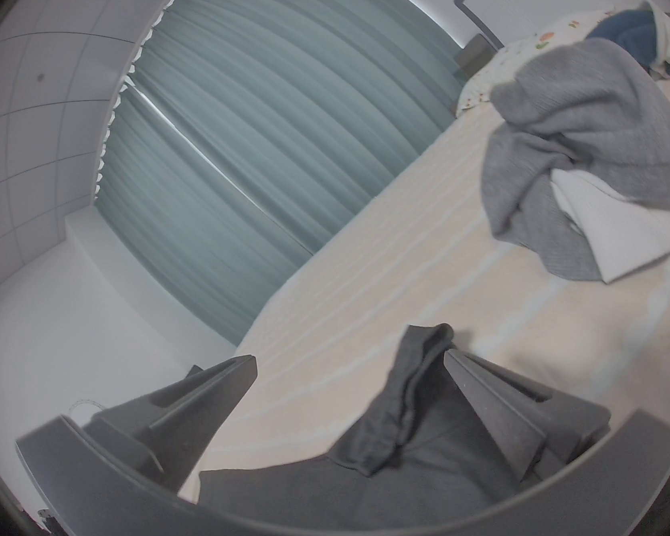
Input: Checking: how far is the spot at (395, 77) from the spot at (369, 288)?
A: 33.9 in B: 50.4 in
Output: B: 50.4 in
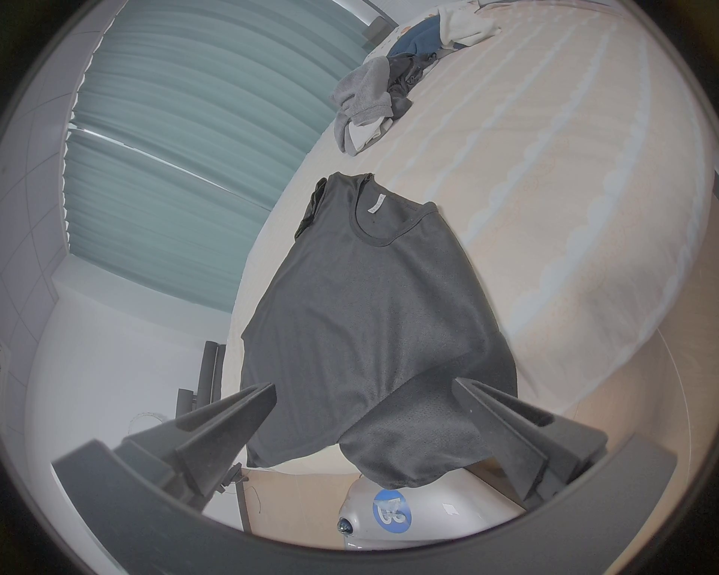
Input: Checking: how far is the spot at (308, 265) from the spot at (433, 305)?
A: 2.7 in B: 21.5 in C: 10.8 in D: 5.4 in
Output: C: 10.8 in
